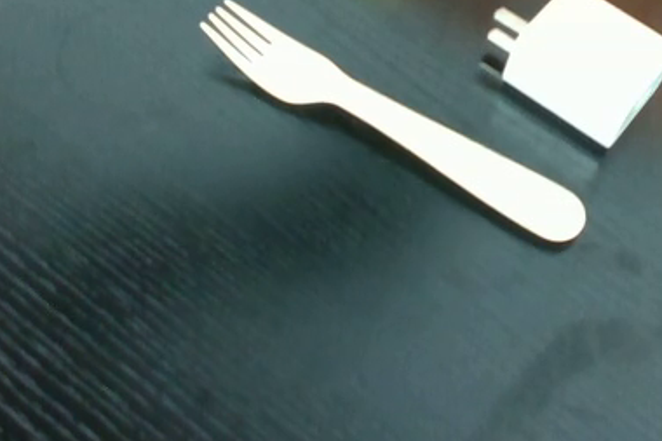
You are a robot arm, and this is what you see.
[request] How far does the white charger seen at column 584, row 60 lie from the point of view of this shot? I need it in mm.
[reply] 409
[request] In the actual world, the pale handle seen at column 533, row 203 is how far from the white charger seen at column 584, row 60? I need it in mm.
[reply] 60
[request] The pale handle seen at column 533, row 203 — how long is it? I need it in mm.
[reply] 105
